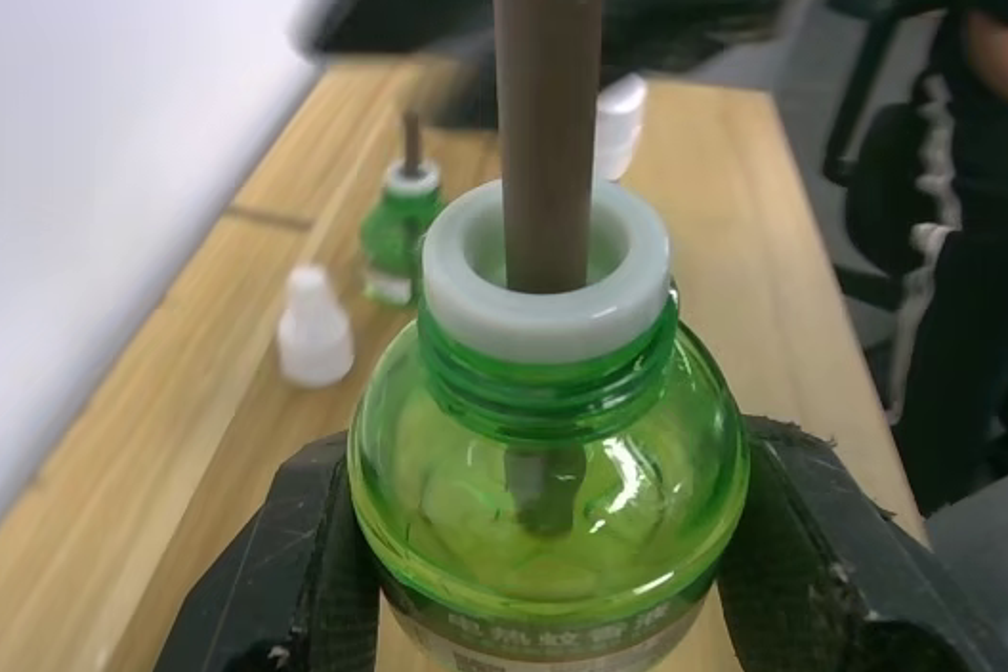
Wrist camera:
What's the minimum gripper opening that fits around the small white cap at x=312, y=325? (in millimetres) That'd be about 26 mm.
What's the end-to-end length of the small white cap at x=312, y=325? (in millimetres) It's 44 mm long.
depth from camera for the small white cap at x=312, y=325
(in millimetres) The camera is 267 mm from the small white cap at x=312, y=325.
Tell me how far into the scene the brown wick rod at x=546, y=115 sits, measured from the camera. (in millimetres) About 59 mm from the camera.
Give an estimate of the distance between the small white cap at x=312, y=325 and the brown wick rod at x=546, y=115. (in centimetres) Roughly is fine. Somewhere around 22 cm.
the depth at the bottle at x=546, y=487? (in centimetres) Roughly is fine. Close to 7 cm.
